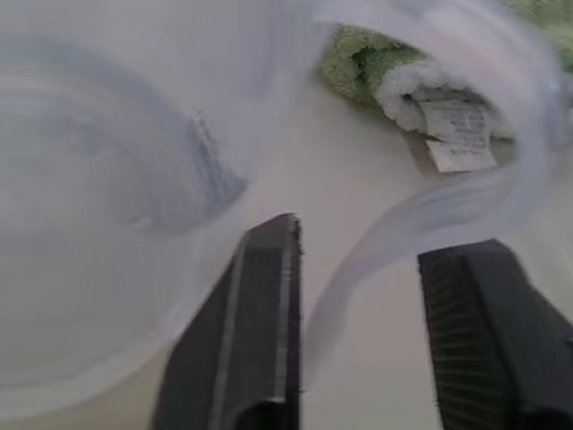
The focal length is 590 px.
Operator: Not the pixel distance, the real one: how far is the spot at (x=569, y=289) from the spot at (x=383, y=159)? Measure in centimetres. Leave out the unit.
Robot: 7.4
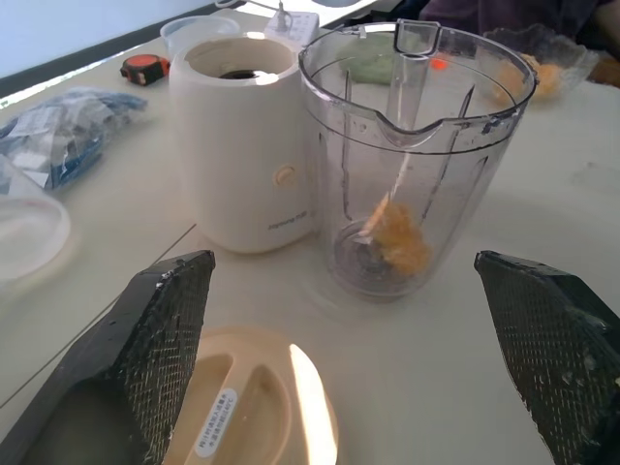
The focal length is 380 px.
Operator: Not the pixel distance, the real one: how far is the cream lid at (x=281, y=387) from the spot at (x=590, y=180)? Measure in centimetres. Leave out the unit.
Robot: 42.2
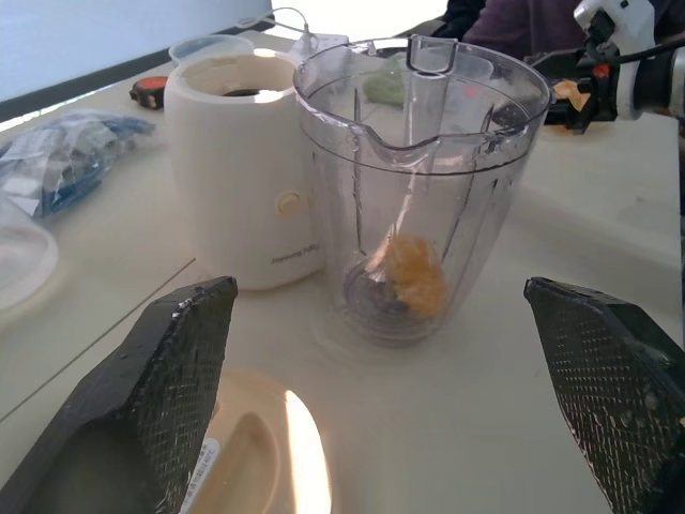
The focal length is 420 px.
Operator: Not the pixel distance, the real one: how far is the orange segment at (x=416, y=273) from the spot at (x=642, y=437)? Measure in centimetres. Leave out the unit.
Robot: 19.3
